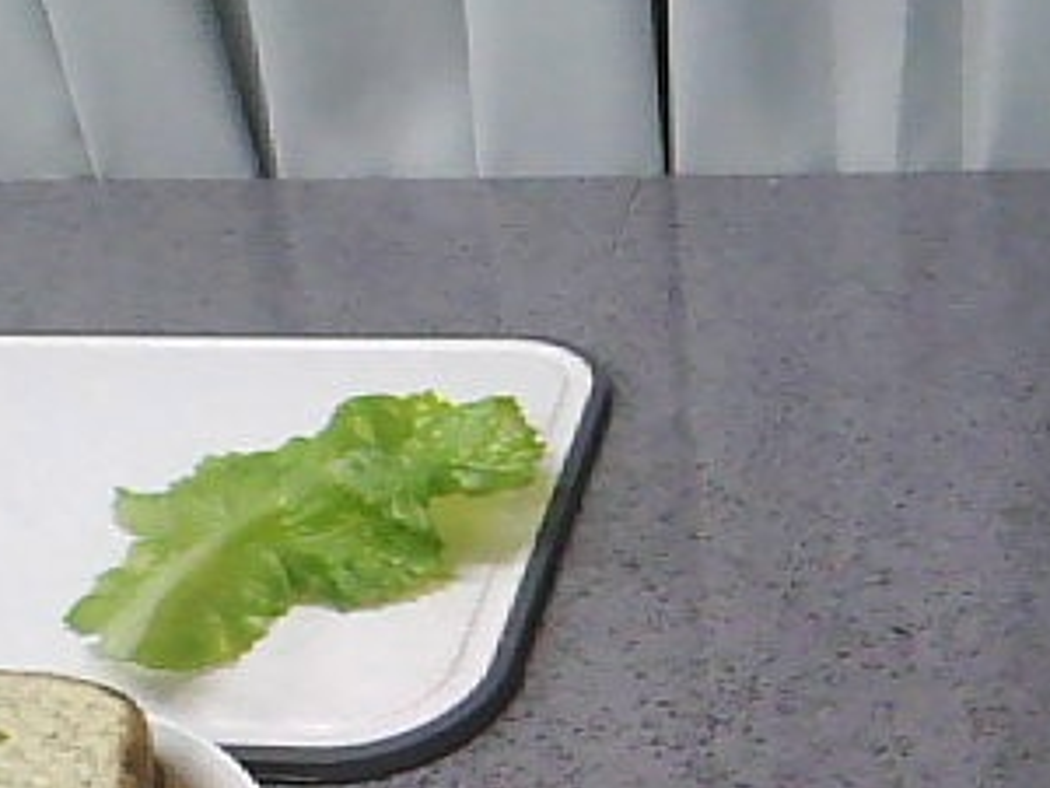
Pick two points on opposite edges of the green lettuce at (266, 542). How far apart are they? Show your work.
True size ~ 15.0 cm
Edge pixels: (67, 623), (538, 434)
Size in pixels = sqrt((538 - 67)**2 + (623 - 434)**2) = 508 px
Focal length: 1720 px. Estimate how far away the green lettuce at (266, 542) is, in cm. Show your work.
Depth = focal length * true size / size in pixels = 1720 * 15.0 / 508 = 50.8 cm
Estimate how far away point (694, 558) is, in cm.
52.3
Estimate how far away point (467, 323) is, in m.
0.675
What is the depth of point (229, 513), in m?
0.515
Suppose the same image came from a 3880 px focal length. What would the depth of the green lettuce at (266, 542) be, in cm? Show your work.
Depth = focal length * true size / size in pixels = 3880 * 15.0 / 508 = 114.6 cm
